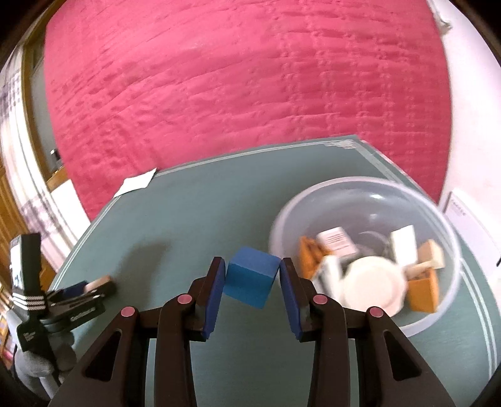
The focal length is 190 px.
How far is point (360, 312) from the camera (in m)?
0.069
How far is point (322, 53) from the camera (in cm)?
36.1
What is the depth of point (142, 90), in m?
0.440
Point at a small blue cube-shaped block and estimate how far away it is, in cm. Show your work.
Location: (251, 271)
Opposite edges: (227, 267), (272, 284)
Size in pixels = √((272 - 227)² + (284 - 267)²) = 48 px
Actual size ≈ 2.9 cm
Depth = focal length × actual size / size in pixels = 190 × 2.9 / 48 = 11.5 cm
